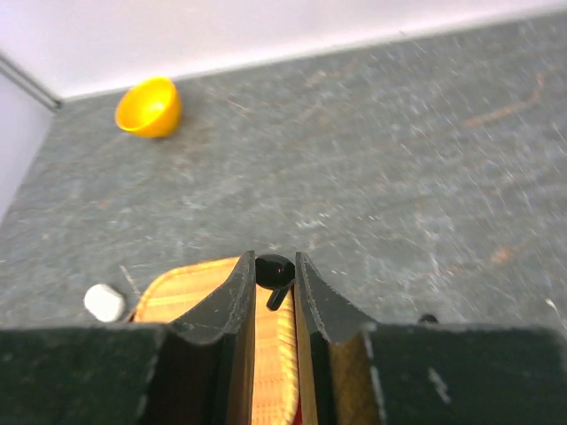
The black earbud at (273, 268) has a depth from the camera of 14.7 cm.
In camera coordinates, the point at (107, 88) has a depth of 75.8 cm.
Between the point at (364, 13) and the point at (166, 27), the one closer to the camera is the point at (364, 13).
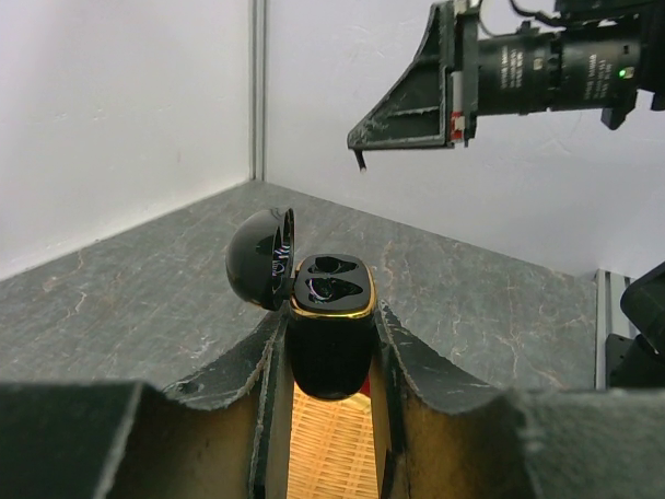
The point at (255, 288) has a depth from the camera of 10.5 cm.
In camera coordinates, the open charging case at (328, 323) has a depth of 11.0 cm.
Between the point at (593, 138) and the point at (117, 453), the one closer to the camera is the point at (117, 453).
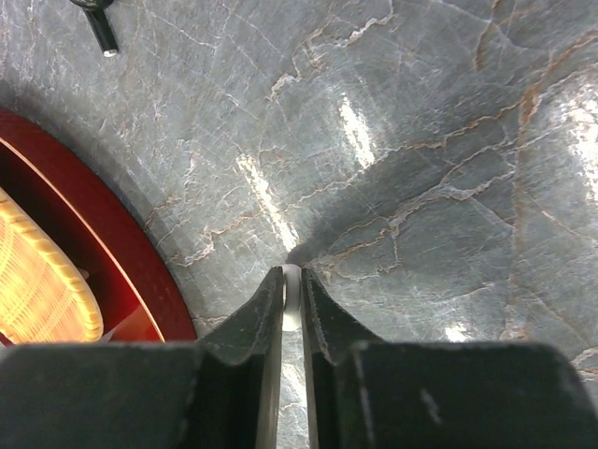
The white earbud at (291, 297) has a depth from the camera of 15.2 cm.
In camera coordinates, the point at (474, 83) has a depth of 10.0 cm.
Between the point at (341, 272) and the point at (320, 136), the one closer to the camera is the point at (320, 136).
